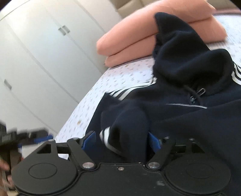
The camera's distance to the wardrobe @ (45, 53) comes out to 91cm.
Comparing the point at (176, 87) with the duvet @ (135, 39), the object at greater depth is the duvet @ (135, 39).
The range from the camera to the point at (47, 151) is 7cm.
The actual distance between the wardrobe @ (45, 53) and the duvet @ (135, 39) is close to 105cm.
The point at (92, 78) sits 136cm from the camera.
